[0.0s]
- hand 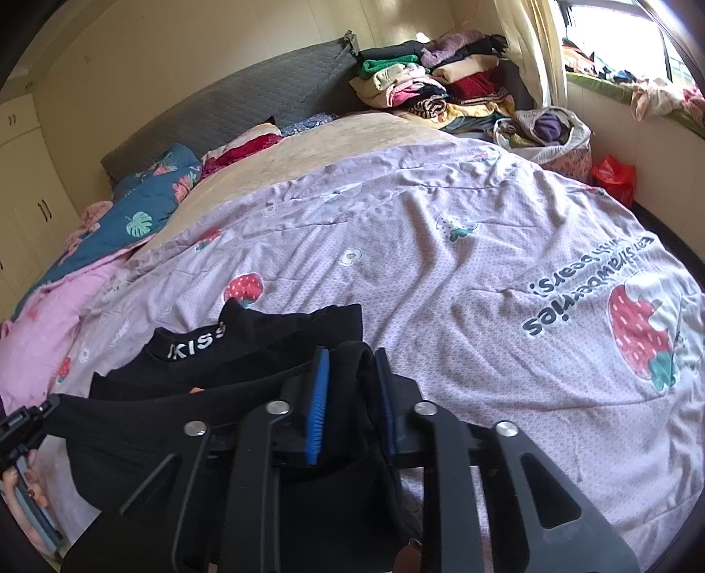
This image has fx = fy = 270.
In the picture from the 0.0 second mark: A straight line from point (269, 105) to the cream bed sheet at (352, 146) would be 1.156 meters long.
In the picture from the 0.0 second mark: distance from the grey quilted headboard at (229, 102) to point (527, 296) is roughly 2.004 meters
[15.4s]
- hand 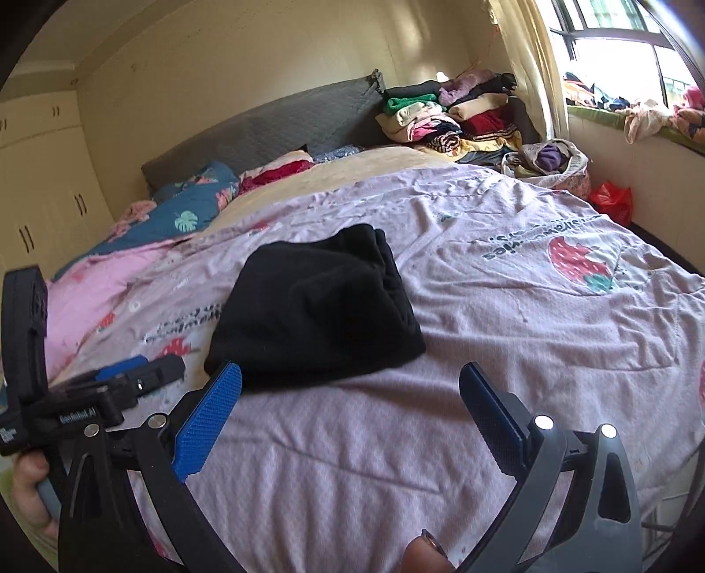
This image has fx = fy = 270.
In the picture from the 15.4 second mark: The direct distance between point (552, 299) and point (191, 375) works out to 0.411 meters.
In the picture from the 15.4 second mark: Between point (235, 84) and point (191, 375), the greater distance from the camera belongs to point (235, 84).
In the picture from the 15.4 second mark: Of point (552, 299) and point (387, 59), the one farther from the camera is point (387, 59).
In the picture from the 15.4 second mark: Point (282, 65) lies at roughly 1.622 meters from the camera.
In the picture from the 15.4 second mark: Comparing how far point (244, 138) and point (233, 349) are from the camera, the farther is point (244, 138).
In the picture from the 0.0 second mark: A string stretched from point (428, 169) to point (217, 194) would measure 0.771 meters.
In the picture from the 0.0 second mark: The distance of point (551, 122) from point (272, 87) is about 1.688 meters.
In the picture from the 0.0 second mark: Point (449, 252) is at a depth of 0.274 meters.
